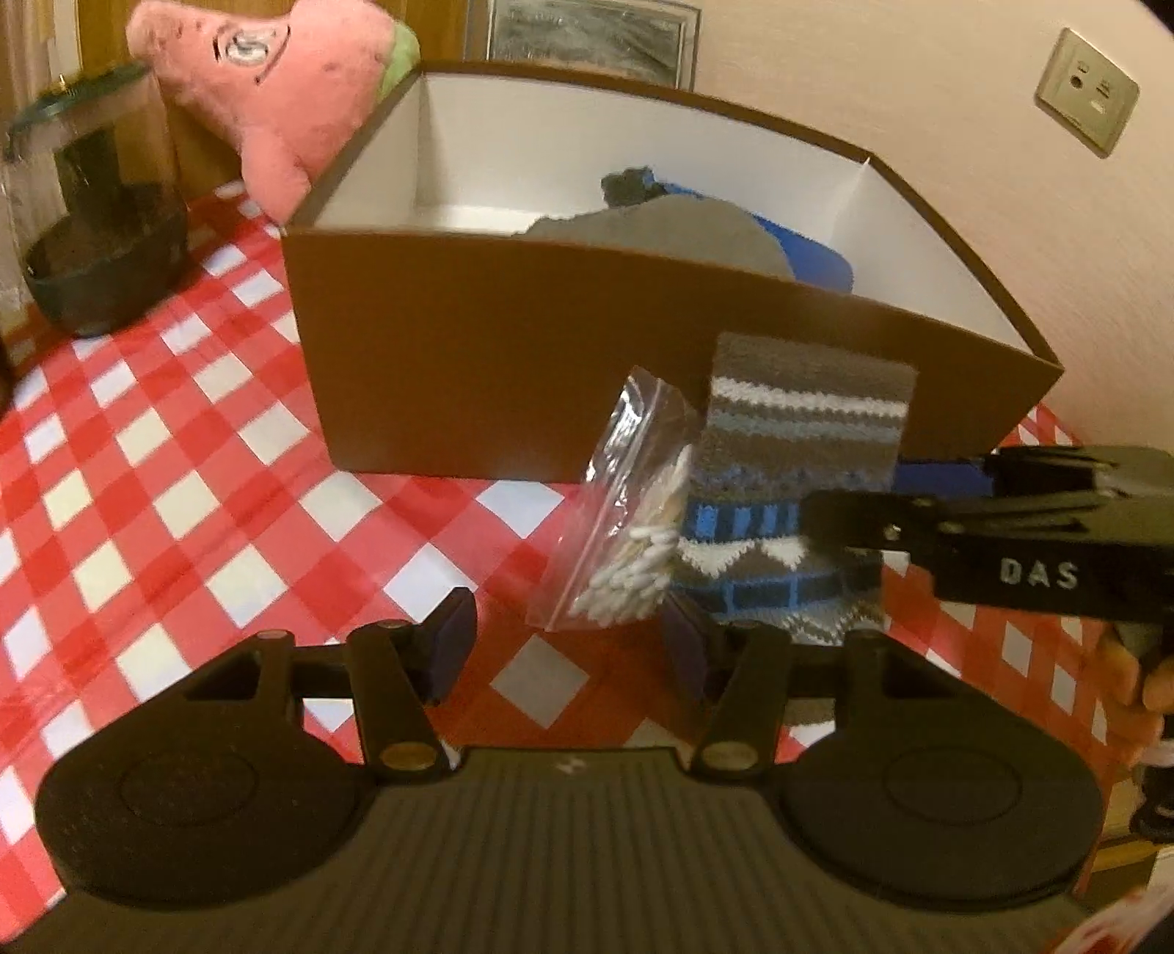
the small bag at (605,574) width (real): 4 centimetres.
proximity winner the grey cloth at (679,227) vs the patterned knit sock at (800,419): The patterned knit sock.
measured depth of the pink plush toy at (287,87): 26 centimetres.
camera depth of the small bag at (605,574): 18 centimetres.
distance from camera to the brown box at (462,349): 17 centimetres.
